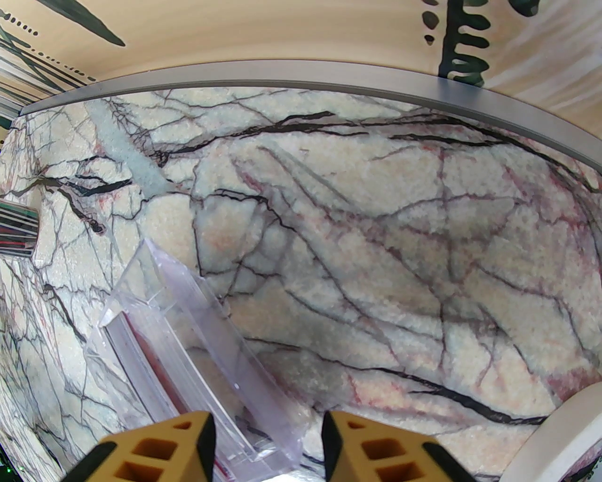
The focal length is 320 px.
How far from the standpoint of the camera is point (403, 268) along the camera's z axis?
138 mm

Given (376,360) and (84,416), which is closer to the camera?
(376,360)

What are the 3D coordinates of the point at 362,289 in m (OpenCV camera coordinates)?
(0.043, 0.022, 0.144)

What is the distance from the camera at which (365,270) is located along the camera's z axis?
0.14 metres

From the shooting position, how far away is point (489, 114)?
0.441 feet

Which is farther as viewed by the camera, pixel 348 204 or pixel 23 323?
pixel 23 323

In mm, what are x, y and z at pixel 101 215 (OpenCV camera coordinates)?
(-139, -23, 229)

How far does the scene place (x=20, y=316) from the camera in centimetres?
28.6

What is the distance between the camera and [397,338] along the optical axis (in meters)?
0.13

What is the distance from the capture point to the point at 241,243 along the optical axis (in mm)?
173

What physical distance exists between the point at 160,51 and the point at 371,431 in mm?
292

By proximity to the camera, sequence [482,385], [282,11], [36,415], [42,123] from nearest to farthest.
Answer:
1. [482,385]
2. [282,11]
3. [36,415]
4. [42,123]

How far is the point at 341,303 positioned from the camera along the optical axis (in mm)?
147

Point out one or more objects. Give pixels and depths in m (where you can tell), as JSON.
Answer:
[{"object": "credit cards", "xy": [137, 358], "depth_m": 0.112}, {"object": "clear case", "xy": [201, 324]}]

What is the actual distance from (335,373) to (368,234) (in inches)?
2.73

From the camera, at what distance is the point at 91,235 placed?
0.23m

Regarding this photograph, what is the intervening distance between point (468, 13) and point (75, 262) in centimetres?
32.9

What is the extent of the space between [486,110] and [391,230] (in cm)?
9.7
